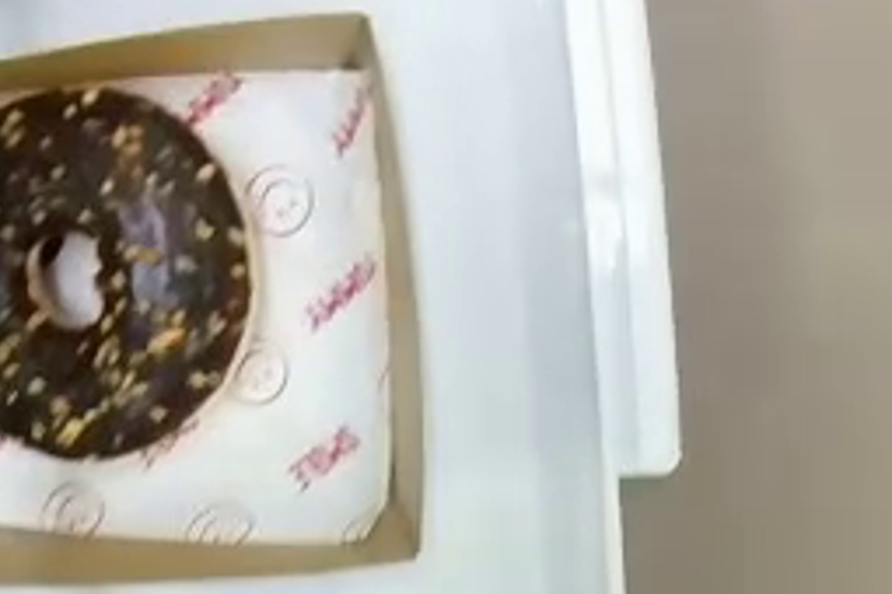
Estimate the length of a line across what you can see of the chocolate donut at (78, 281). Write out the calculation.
True size ≈ 9.2 cm
Edge pixels: (80, 92), (80, 459)
Size in pixels = 459 - 92 = 367 px
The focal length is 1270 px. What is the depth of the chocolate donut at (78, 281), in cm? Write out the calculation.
Depth = focal length × true size / size in pixels = 1270 × 9.2 / 367 = 31.8 cm
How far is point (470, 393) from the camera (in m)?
0.321
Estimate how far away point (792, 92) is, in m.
0.298
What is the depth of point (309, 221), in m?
0.319
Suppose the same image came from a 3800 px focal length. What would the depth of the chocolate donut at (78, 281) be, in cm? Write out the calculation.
Depth = focal length × true size / size in pixels = 3800 × 9.2 / 367 = 95.3 cm
